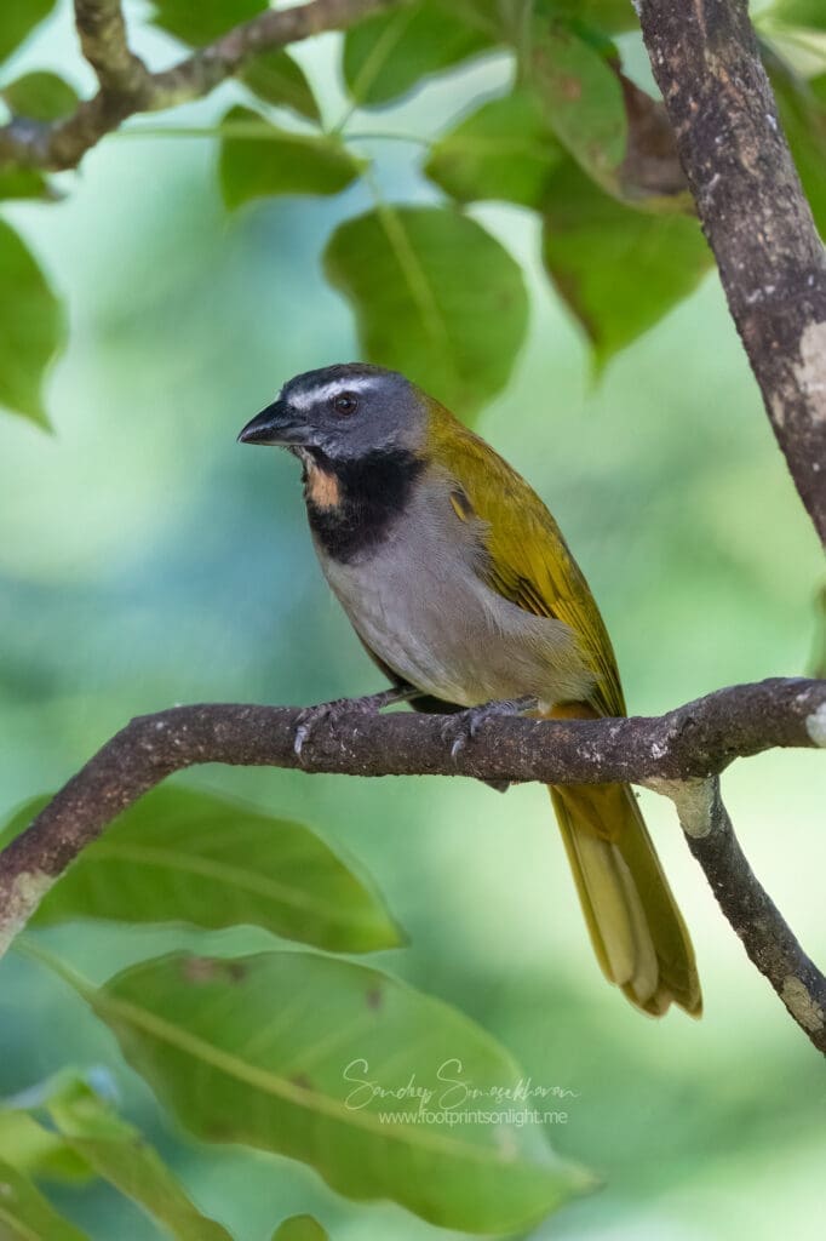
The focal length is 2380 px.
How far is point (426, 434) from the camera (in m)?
0.829
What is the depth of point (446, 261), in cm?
74.9
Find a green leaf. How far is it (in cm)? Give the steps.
Pixel: (319, 1071)
Opposite edges: (110, 982), (590, 1187)
Apparent size = √((590 - 110)² + (1187 - 982)²) = 522 px
Physical size ≈ 14.0 cm
Depth = focal length × physical size / apparent size = 2380 × 14.0 / 522 = 63.8 cm
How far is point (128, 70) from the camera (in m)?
0.702
